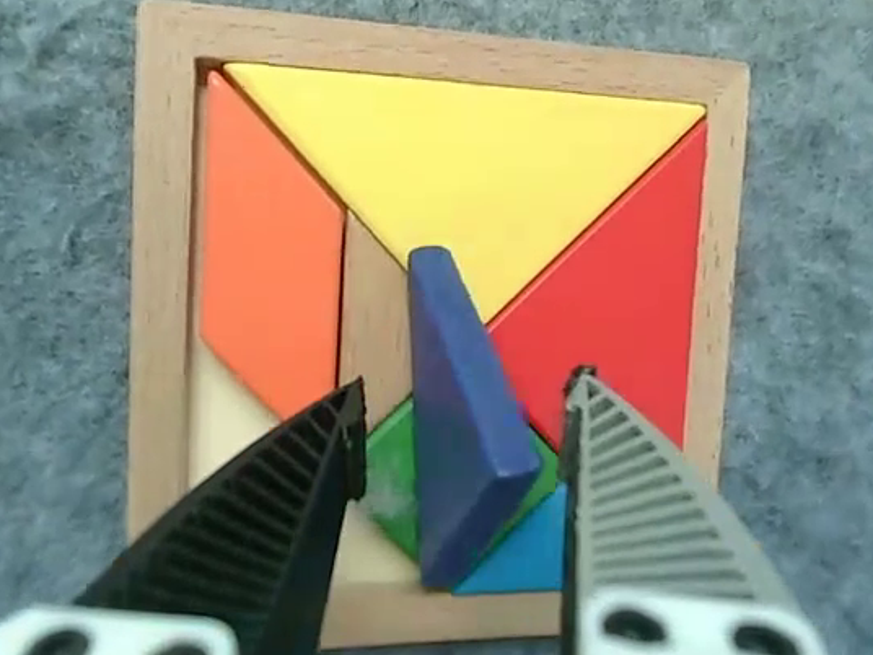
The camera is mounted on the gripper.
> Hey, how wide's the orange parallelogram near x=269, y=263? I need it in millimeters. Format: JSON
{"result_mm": 26}
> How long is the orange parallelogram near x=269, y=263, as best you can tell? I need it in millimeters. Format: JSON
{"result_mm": 50}
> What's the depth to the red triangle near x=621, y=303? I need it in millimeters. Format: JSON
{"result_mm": 148}
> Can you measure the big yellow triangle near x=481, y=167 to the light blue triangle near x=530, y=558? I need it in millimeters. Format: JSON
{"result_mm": 78}
